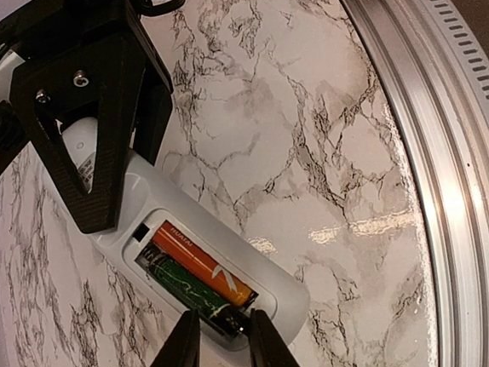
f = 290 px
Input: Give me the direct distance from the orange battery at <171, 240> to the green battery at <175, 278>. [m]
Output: The distance is about 0.015 meters.
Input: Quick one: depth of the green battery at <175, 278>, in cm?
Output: 10.2 centimeters or so.
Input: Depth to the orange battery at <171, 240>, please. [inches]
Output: That's 4.1 inches.
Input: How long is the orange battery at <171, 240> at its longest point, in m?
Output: It's about 0.044 meters long.
